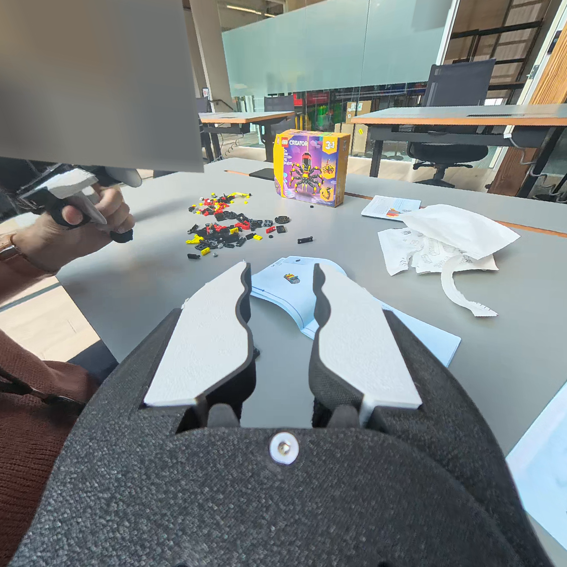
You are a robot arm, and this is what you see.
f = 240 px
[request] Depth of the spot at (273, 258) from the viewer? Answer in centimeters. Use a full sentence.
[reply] The distance from the camera to the spot at (273, 258) is 39.9 cm.
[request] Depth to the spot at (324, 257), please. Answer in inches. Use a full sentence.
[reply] Along the camera's viewing axis, the spot at (324, 257) is 15.4 in out.
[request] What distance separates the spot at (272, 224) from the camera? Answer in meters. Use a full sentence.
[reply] Along the camera's viewing axis, the spot at (272, 224) is 0.502 m out.
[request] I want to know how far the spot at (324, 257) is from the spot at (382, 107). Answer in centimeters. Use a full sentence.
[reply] The distance separating the spot at (324, 257) and the spot at (382, 107) is roughly 440.7 cm.
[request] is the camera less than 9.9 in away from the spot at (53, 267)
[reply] Nope
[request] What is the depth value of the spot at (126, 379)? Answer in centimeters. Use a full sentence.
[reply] In this image, the depth of the spot at (126, 379) is roughly 6.6 cm.
